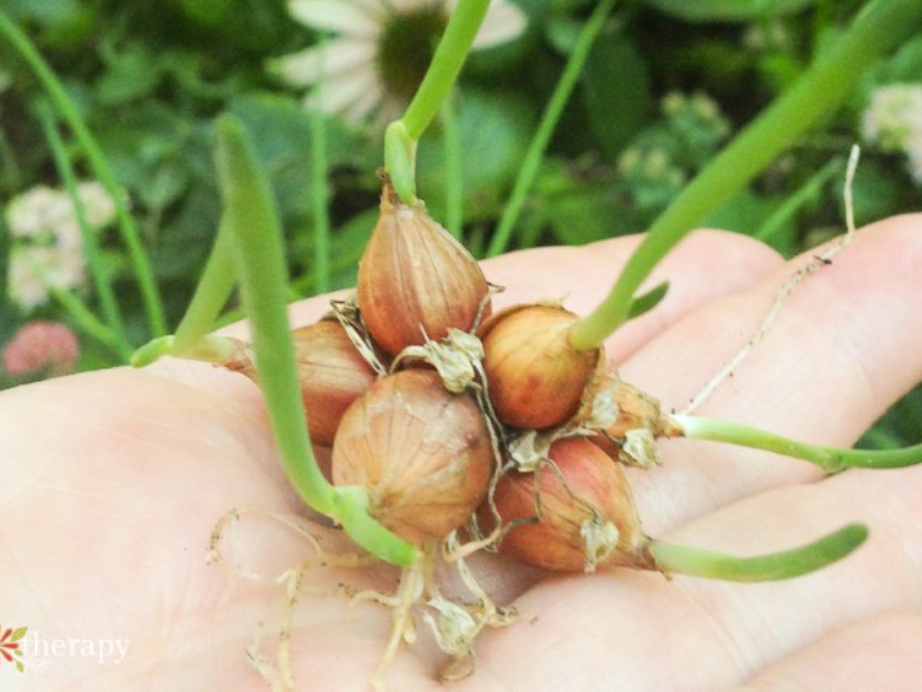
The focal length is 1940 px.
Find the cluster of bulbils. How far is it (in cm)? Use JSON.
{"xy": [497, 430], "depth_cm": 22.2}
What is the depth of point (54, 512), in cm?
22.5
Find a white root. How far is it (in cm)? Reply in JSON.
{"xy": [787, 290], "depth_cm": 25.7}
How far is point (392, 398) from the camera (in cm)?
21.4
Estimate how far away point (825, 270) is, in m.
0.262
